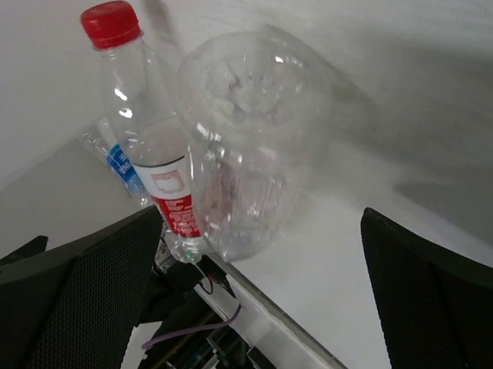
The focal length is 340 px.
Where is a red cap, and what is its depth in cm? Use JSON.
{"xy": [109, 23], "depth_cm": 19.7}
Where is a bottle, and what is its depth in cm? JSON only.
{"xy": [143, 122], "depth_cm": 24.0}
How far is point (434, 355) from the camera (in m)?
0.080
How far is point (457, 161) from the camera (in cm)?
12.6
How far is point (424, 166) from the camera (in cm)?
13.9
